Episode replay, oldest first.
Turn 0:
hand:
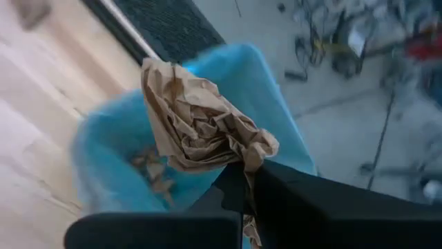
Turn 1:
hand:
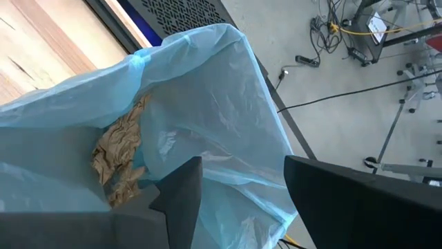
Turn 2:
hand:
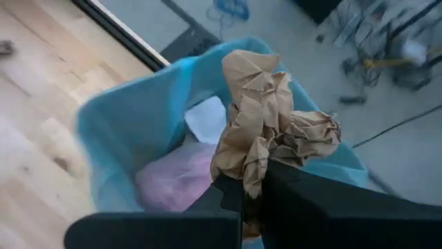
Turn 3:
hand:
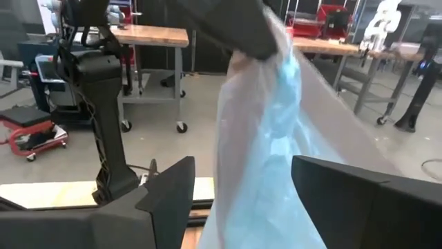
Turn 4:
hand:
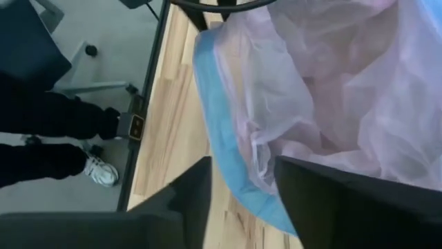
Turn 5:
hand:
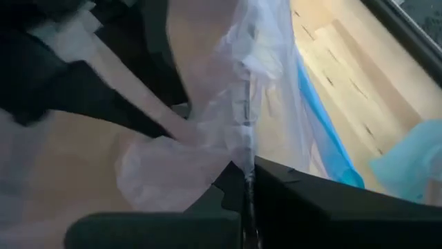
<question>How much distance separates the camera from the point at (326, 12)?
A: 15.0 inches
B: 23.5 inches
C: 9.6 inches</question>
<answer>A</answer>
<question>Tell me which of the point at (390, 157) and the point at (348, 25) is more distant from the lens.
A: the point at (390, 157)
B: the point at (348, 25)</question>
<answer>B</answer>
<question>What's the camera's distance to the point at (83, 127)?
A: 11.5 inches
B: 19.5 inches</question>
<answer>A</answer>
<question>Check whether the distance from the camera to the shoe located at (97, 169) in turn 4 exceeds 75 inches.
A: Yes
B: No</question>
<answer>B</answer>
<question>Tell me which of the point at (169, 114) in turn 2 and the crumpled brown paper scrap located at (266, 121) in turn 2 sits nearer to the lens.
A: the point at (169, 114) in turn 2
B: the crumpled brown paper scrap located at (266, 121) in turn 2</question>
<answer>B</answer>
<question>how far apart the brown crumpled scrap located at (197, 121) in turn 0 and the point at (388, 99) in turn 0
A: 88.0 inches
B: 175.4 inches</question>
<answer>B</answer>
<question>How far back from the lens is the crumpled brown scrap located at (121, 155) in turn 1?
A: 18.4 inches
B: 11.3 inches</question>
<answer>B</answer>
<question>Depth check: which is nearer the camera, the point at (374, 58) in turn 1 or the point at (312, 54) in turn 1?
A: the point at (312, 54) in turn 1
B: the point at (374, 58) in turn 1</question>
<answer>A</answer>
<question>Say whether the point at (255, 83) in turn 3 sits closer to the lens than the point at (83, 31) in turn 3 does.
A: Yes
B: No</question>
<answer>A</answer>
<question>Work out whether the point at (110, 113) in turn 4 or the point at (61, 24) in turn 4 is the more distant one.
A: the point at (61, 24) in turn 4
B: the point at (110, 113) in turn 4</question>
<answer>A</answer>
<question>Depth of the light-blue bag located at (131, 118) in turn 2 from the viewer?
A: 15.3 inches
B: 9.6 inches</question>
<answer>B</answer>
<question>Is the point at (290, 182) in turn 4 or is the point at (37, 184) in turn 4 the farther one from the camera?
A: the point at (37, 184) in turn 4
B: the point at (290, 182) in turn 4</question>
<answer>A</answer>
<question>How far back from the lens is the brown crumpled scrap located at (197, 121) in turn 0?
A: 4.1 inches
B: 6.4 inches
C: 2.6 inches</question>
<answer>A</answer>
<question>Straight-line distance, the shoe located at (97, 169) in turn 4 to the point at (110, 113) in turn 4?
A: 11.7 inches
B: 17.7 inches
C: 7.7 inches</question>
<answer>A</answer>
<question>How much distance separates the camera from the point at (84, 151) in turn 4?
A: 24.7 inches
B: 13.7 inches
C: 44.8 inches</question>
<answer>C</answer>
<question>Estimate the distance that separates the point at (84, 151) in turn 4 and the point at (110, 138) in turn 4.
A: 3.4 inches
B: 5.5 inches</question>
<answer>B</answer>
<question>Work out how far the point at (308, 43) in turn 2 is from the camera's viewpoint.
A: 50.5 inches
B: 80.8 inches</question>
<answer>B</answer>
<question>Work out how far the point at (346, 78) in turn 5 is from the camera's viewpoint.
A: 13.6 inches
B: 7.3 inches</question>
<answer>A</answer>
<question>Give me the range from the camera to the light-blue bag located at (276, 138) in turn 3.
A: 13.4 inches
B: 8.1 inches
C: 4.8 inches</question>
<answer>C</answer>
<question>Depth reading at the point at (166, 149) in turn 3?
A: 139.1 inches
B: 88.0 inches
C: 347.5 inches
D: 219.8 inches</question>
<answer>B</answer>
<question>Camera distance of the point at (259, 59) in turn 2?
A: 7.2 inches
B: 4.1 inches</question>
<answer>B</answer>
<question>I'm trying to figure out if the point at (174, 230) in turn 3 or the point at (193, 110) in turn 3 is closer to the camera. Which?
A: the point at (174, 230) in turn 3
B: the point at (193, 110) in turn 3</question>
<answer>A</answer>
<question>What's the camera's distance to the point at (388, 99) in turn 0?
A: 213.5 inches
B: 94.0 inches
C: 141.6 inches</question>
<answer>C</answer>
